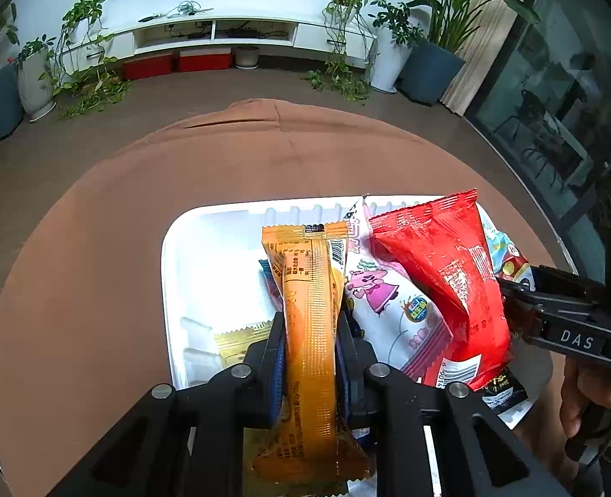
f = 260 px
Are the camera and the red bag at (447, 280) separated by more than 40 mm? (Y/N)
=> Y
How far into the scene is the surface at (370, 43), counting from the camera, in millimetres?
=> 1277 mm
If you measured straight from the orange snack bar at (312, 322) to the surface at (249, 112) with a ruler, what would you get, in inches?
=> 8.9 in
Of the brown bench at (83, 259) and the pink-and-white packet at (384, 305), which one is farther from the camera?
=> The brown bench
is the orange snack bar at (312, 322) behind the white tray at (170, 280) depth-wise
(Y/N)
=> N
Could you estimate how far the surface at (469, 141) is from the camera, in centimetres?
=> 161.4 cm
